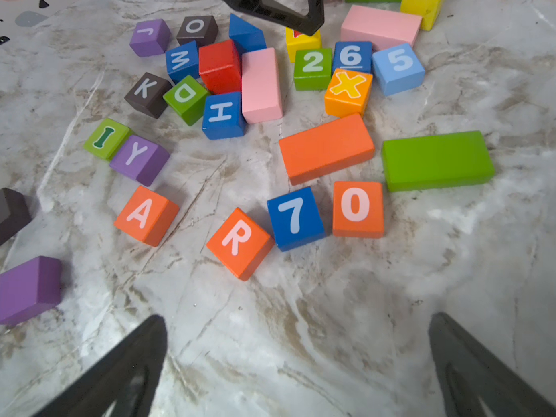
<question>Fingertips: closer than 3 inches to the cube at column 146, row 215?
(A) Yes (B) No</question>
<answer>B</answer>
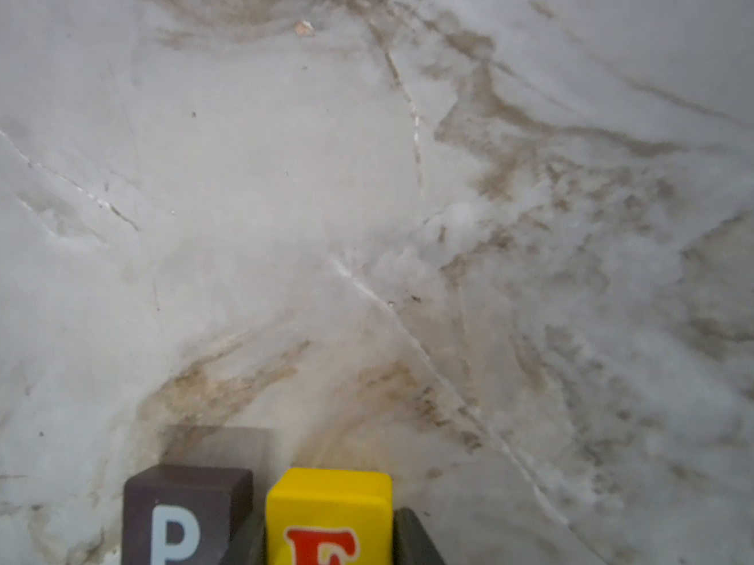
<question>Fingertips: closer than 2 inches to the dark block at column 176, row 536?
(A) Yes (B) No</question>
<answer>A</answer>
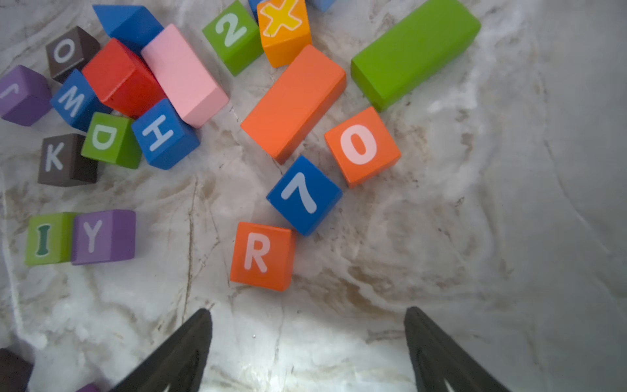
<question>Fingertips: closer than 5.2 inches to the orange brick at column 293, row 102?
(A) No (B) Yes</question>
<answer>B</answer>
